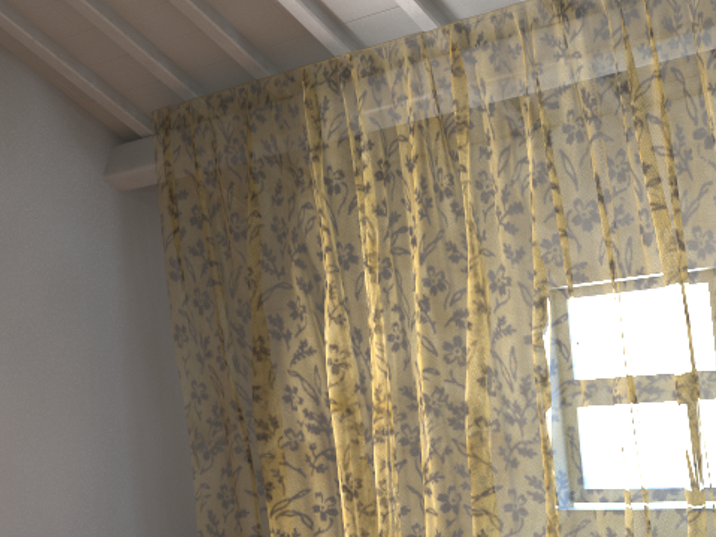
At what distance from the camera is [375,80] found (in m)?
14.9

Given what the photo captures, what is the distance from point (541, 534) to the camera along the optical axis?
13477mm

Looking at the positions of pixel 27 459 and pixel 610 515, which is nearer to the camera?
pixel 27 459

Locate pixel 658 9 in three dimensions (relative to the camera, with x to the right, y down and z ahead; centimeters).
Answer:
(277, -239, 1270)

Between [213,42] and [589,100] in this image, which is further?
[589,100]

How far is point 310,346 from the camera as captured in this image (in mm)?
15315

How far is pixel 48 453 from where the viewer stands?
19.2 ft

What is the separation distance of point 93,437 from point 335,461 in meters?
9.57

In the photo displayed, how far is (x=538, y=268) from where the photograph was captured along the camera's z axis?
2089 cm

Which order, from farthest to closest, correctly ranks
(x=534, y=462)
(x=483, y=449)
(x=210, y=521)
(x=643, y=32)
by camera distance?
(x=483, y=449) → (x=210, y=521) → (x=534, y=462) → (x=643, y=32)

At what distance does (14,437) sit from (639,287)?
8.64 meters

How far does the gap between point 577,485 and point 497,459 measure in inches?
35.7

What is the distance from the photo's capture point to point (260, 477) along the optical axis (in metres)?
16.1

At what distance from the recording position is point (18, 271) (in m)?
5.84

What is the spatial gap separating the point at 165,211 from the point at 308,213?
2005 mm

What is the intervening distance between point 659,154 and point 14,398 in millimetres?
8189

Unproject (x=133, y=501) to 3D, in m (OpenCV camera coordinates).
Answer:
(-1.07, 1.11, 6.22)

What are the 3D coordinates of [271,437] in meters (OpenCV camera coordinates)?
(-1.59, 3.11, 24.20)

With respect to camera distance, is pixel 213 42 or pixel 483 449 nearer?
pixel 213 42

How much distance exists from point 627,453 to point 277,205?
5289mm

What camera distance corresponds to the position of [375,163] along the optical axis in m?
15.2

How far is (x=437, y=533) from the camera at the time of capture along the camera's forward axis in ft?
41.8

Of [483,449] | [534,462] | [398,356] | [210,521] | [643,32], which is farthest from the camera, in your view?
[483,449]
